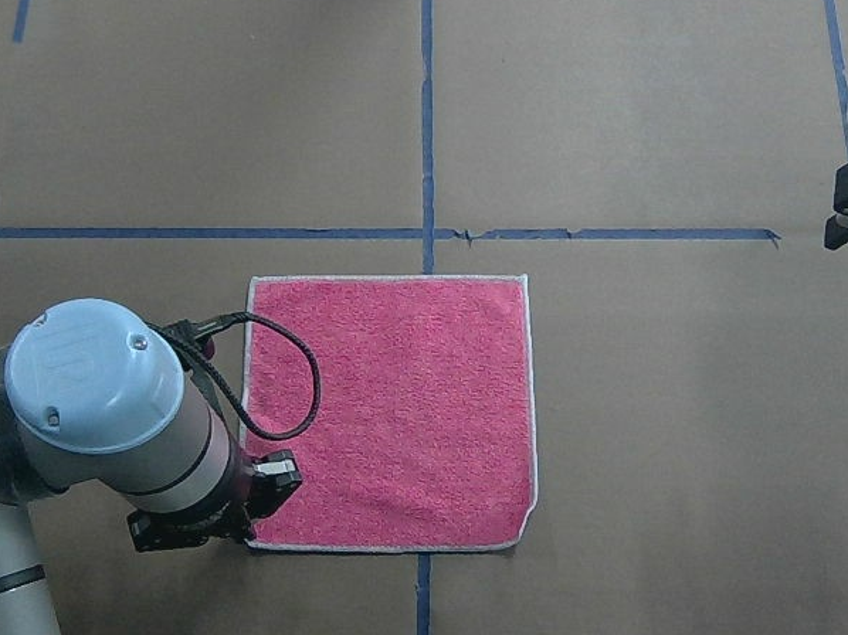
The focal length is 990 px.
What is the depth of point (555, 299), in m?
0.876
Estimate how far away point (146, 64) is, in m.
0.958
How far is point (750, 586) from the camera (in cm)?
78.9
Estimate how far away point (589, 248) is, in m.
0.893
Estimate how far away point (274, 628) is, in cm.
77.6
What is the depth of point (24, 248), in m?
0.889
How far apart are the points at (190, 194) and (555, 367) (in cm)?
36.8
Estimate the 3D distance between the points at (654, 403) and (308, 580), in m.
0.322
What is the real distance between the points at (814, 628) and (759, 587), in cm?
5.2
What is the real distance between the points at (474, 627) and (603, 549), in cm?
12.0
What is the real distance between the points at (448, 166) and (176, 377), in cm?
46.4
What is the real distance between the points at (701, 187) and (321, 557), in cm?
47.7
